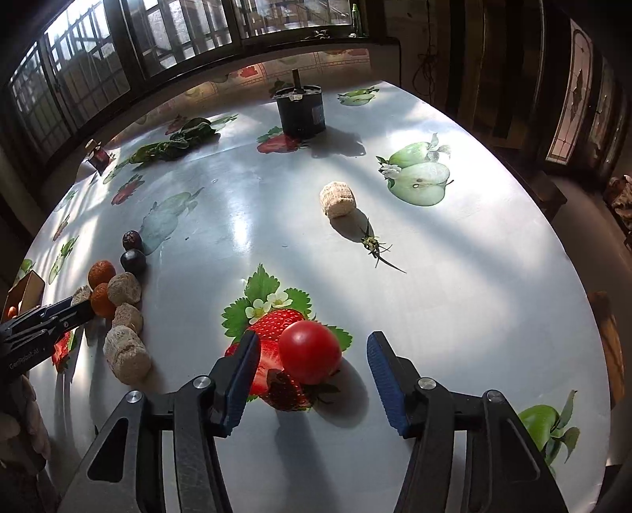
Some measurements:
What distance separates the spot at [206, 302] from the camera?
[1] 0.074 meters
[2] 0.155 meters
[2]
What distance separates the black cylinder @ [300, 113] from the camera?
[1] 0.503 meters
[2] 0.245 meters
[2]
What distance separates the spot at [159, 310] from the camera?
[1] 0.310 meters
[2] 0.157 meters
[2]
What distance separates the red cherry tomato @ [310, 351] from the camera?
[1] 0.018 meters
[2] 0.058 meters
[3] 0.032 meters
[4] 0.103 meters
[4]
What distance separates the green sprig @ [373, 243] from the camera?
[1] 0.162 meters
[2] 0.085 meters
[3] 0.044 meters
[1]
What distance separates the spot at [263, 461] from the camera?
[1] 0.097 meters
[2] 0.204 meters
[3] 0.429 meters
[1]
